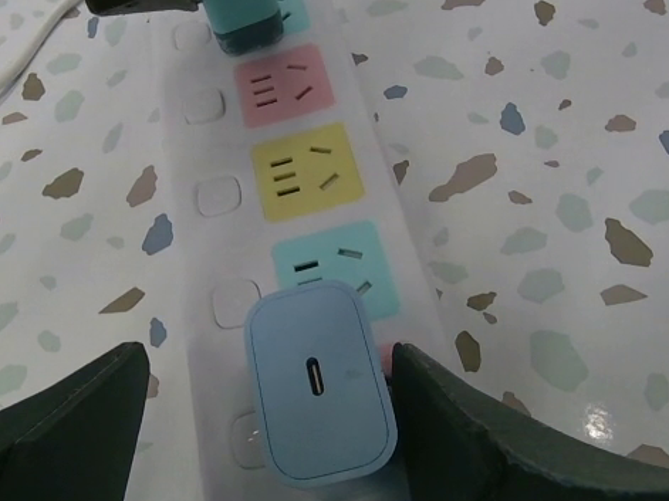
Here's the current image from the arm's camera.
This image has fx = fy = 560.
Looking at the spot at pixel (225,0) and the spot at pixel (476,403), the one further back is the spot at pixel (225,0).
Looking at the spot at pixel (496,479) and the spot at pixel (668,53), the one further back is the spot at pixel (668,53).
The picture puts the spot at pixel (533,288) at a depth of 19.4 cm.
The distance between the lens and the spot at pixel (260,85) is 20.8 cm.
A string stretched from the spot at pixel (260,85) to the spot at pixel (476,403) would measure 14.9 cm.
